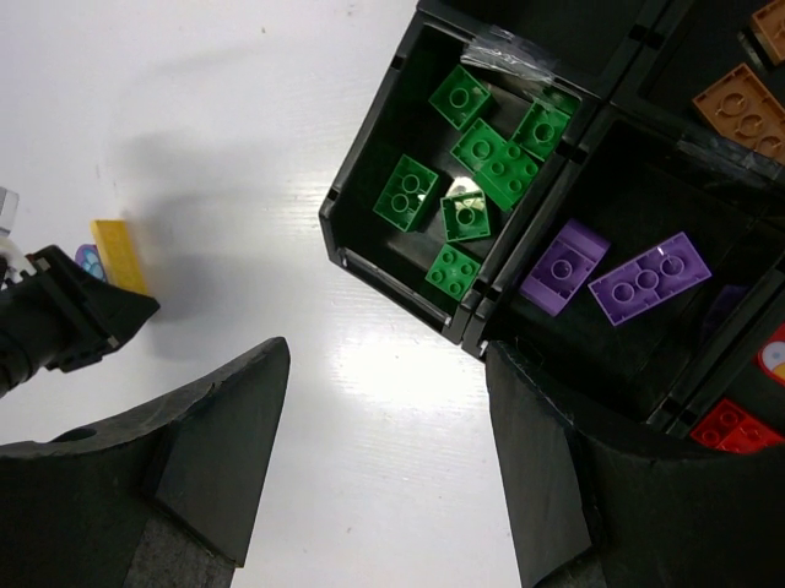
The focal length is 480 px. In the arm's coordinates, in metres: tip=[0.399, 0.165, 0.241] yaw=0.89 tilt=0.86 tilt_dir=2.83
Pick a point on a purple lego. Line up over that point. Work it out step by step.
Purple lego: pixel (671, 268)
Spot straight below the gripper: (489, 302)
Offset right in the picture ≈ 0.099 m
Offset up in the picture ≈ 0.019 m
Picture right, in the arm's axes = (cos(yaw), sin(yaw)) = (cos(0.89), sin(0.89)) = (0.629, 0.777)
Picture up, in the arm's axes = (-sin(yaw), cos(yaw)) = (-0.777, 0.629)
Move = offset right × picture right + offset up × picture up = 0.099 × (0.629, 0.777) + 0.019 × (-0.777, 0.629) = (0.048, 0.089) m
Target = tip + move = (0.399, 0.165) + (0.048, 0.089) = (0.447, 0.254) m
Distance to move = √(0.048² + 0.089²) = 0.101 m
Already lined up (within 0.02 m)? 0.101 ≥ 0.02, so no
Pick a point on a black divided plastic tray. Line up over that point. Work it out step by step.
Black divided plastic tray: pixel (639, 190)
Spot straight below the gripper: (489, 302)
Offset right in the picture ≈ 0.080 m
Offset up in the picture ≈ 0.069 m
Picture right, in the arm's axes = (cos(yaw), sin(yaw)) = (cos(0.89), sin(0.89)) = (0.629, 0.777)
Picture up, in the arm's axes = (-sin(yaw), cos(yaw)) = (-0.777, 0.629)
Move = offset right × picture right + offset up × picture up = 0.080 × (0.629, 0.777) + 0.069 × (-0.777, 0.629) = (-0.003, 0.106) m
Target = tip + move = (0.399, 0.165) + (-0.003, 0.106) = (0.396, 0.271) m
Distance to move = √((-0.003)² + 0.106²) = 0.106 m
Already lined up (within 0.02 m)? 0.106 ≥ 0.02, so no
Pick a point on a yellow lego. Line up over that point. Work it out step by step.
Yellow lego: pixel (111, 233)
Spot straight below the gripper: (489, 302)
Offset right in the picture ≈ -0.386 m
Offset up in the picture ≈ 0.044 m
Picture right, in the arm's axes = (cos(yaw), sin(yaw)) = (cos(0.89), sin(0.89)) = (0.629, 0.777)
Picture up, in the arm's axes = (-sin(yaw), cos(yaw)) = (-0.777, 0.629)
Move = offset right × picture right + offset up × picture up = -0.386 × (0.629, 0.777) + 0.044 × (-0.777, 0.629) = (-0.277, -0.272) m
Target = tip + move = (0.399, 0.165) + (-0.277, -0.272) = (0.122, -0.107) m
Distance to move = √((-0.277)² + (-0.272)²) = 0.388 m
Already lined up (within 0.02 m)? 0.388 ≥ 0.02, so no
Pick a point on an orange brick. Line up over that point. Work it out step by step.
Orange brick: pixel (742, 110)
Spot straight below the gripper: (489, 302)
Offset right in the picture ≈ 0.133 m
Offset up in the picture ≈ 0.111 m
Picture right, in the arm's axes = (cos(yaw), sin(yaw)) = (cos(0.89), sin(0.89)) = (0.629, 0.777)
Picture up, in the arm's axes = (-sin(yaw), cos(yaw)) = (-0.777, 0.629)
Move = offset right × picture right + offset up × picture up = 0.133 × (0.629, 0.777) + 0.111 × (-0.777, 0.629) = (-0.003, 0.173) m
Target = tip + move = (0.399, 0.165) + (-0.003, 0.173) = (0.396, 0.338) m
Distance to move = √((-0.003)² + 0.173²) = 0.173 m
Already lined up (within 0.02 m)? 0.173 ≥ 0.02, so no
